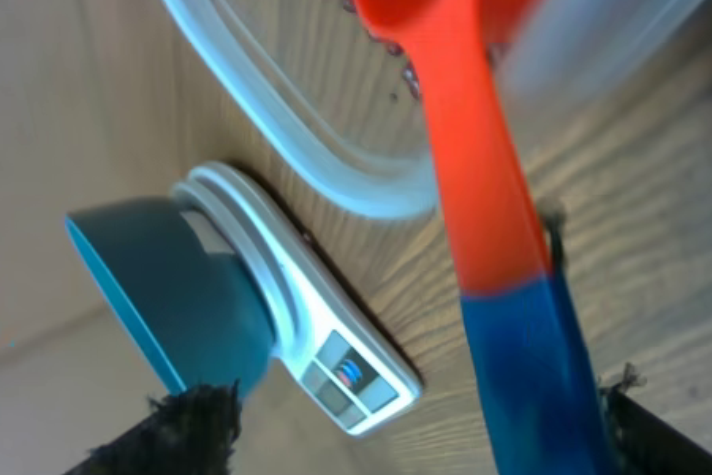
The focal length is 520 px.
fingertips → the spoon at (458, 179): 4.8 centimetres.
